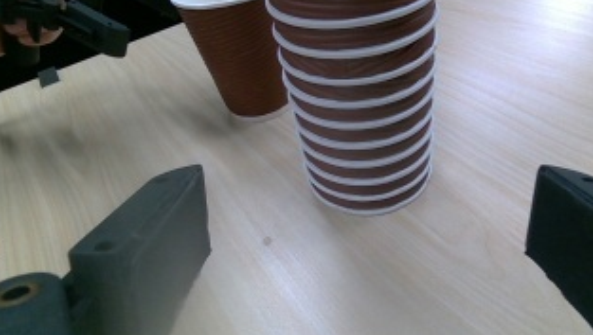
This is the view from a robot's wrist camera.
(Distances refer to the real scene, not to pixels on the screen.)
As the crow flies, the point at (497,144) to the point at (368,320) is 163mm.
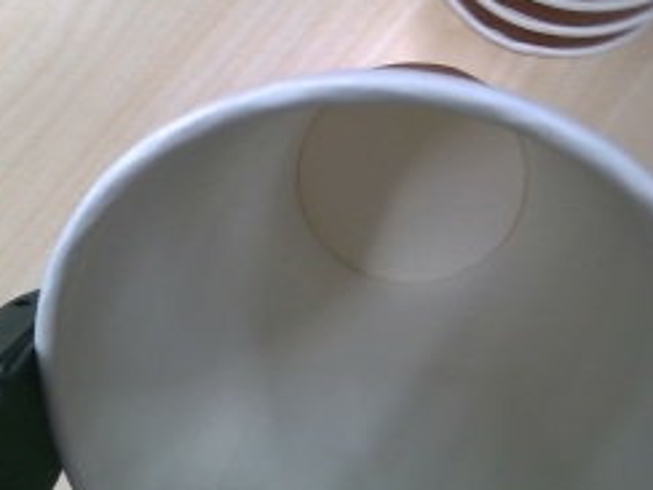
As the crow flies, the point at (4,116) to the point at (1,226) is 41mm.
